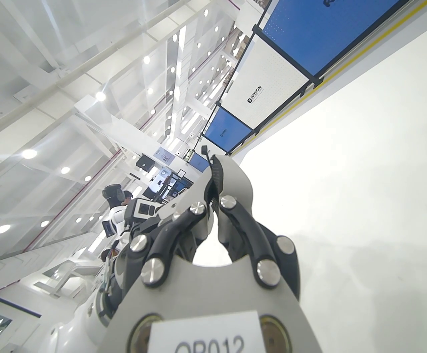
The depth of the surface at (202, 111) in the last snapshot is 569 cm.
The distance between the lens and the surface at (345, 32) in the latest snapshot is 130 cm.
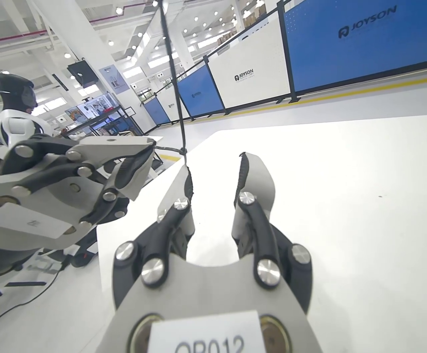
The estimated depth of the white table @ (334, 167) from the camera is 27 cm.
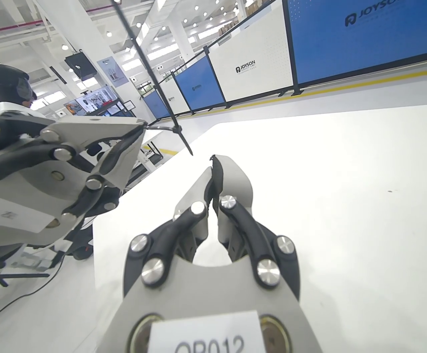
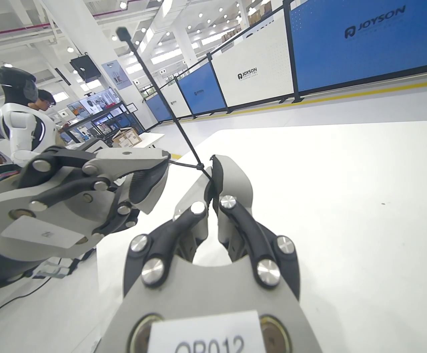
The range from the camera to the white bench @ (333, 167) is 28 cm.
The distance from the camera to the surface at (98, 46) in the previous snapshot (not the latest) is 255 cm.
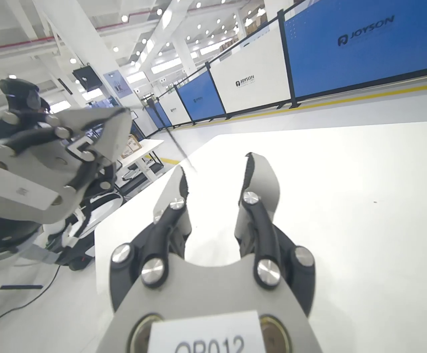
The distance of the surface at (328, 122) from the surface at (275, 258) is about 179 cm.
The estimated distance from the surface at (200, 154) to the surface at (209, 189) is 23 cm.
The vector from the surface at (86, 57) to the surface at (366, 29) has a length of 383 cm.
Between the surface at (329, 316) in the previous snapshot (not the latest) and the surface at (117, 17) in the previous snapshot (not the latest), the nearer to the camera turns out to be the surface at (329, 316) in the previous snapshot (not the latest).
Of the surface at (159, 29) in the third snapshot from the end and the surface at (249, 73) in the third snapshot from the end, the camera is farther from the surface at (159, 29) in the third snapshot from the end.
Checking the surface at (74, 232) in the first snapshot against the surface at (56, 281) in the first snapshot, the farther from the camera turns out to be the surface at (74, 232) in the first snapshot.
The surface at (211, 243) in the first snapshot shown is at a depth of 49 cm.
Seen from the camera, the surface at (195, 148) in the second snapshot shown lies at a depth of 60 cm.
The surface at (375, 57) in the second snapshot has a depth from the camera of 129 cm.
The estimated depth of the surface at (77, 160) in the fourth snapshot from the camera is 13 cm.
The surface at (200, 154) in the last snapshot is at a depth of 58 cm.
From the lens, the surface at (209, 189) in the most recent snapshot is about 39 cm away.
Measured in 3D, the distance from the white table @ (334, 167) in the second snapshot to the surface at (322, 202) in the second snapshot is 8 cm.
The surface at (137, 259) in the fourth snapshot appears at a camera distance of 6 cm.
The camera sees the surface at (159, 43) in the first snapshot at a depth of 348 cm.
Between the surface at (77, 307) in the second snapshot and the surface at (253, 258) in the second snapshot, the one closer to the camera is the surface at (253, 258) in the second snapshot.
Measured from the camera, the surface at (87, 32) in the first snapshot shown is 268 cm away.
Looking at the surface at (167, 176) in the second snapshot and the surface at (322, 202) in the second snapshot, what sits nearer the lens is the surface at (322, 202) in the second snapshot.
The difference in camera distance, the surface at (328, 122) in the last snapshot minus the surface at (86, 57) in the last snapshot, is -105 cm.
